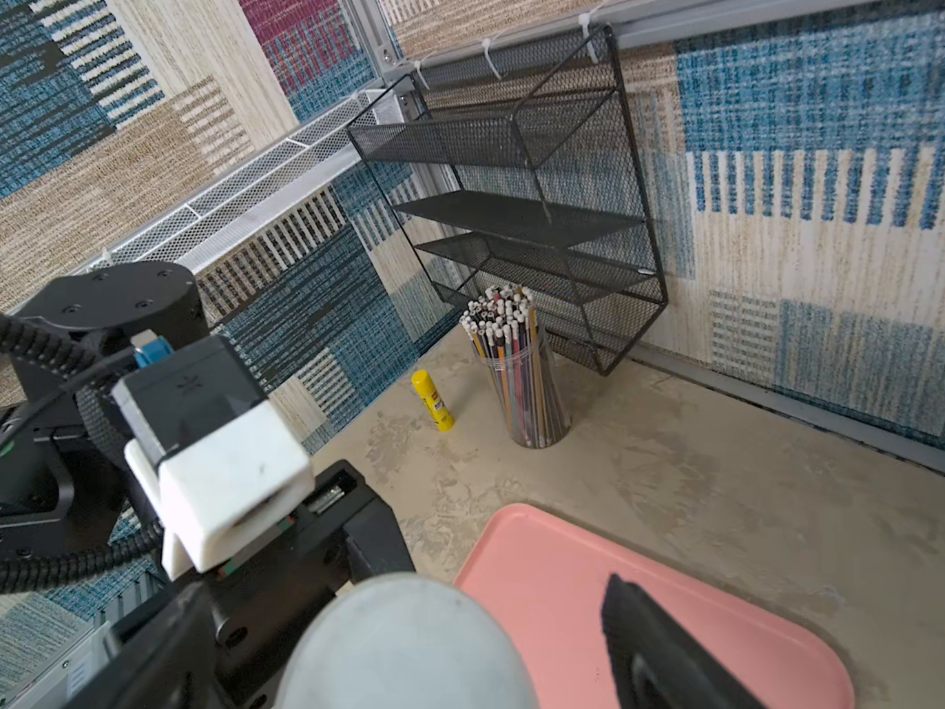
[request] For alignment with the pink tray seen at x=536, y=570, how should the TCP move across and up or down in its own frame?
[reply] Right by 12.7 cm, then down by 31.6 cm.
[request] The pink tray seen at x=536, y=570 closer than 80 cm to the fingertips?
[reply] Yes.
